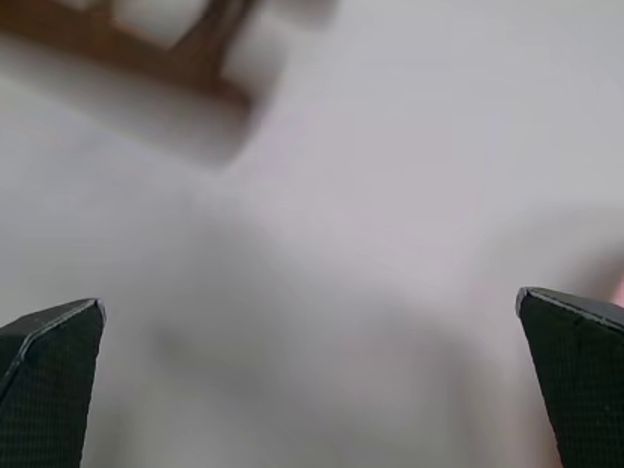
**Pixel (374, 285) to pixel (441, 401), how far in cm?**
About 3.7 centimeters.

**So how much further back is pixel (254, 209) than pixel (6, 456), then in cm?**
About 11.6 centimeters.

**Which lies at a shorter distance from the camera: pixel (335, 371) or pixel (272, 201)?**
Pixel (335, 371).

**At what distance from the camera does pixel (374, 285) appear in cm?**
About 16.9 centimeters.

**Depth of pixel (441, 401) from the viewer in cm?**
About 14.7 centimeters.

